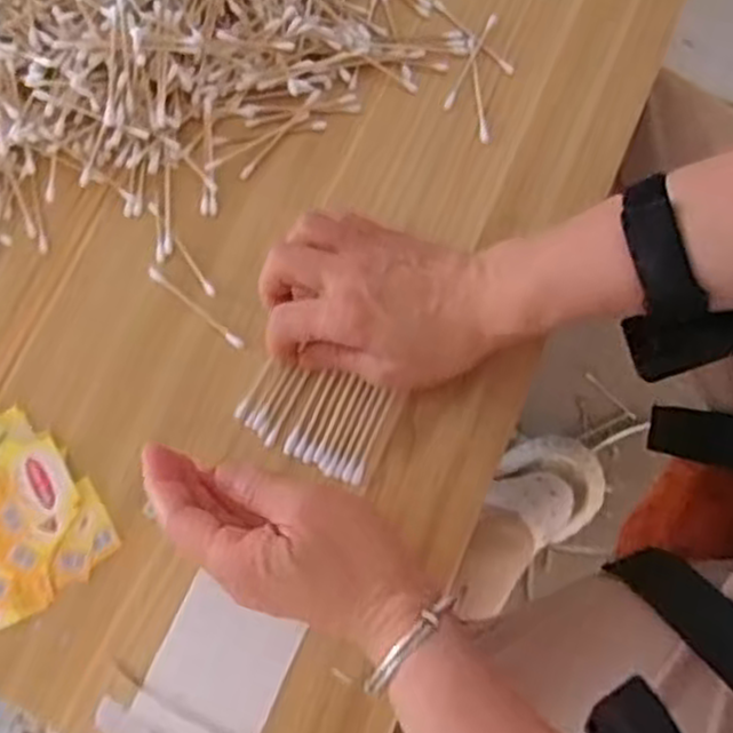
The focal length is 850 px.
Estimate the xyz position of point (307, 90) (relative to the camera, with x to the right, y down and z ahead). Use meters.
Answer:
(-0.036, -0.166, 0.495)

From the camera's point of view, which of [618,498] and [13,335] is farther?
[618,498]

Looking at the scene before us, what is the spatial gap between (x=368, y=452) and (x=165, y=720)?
16.1cm

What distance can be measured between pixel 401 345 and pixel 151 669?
0.204m

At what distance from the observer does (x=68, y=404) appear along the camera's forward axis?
0.482 meters

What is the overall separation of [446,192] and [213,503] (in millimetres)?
215

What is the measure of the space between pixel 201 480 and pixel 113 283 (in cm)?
12.8

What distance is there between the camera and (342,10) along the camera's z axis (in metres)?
0.497

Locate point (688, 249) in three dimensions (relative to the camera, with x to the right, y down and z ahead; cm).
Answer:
(14.0, -5.1, 36.2)

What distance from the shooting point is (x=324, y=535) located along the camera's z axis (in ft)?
1.246

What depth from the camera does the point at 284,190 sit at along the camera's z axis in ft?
1.640

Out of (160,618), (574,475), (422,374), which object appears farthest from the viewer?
(574,475)

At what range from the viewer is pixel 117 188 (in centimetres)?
49.6

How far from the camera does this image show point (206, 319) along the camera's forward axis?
1.588ft

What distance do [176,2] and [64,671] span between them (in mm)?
371

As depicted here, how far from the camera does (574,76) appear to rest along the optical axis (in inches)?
19.44

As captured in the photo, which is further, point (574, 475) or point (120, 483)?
point (574, 475)

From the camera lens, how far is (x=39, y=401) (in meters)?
0.482

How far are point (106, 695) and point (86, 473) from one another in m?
0.107

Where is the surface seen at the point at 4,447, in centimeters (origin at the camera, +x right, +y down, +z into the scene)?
(-19.1, 4.0, 46.9)

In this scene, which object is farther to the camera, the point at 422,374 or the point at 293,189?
the point at 293,189

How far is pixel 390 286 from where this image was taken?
0.420m

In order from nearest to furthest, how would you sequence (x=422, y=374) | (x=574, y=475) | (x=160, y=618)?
(x=422, y=374)
(x=160, y=618)
(x=574, y=475)
